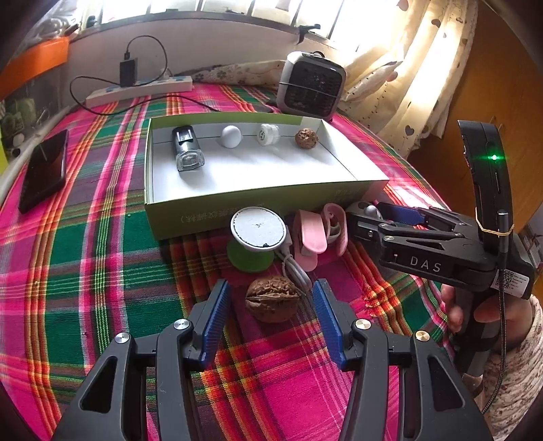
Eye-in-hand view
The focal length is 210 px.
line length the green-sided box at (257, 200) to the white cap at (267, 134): 12.4 centimetres
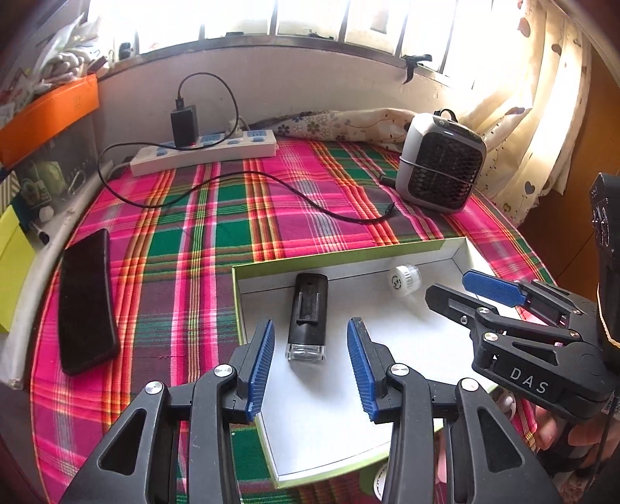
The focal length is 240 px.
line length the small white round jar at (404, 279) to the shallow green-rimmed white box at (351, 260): 4.8 centimetres
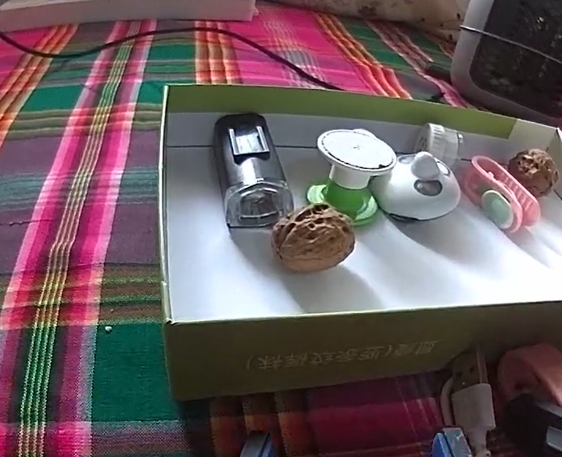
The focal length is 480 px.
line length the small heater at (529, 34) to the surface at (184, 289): 32.2 centimetres
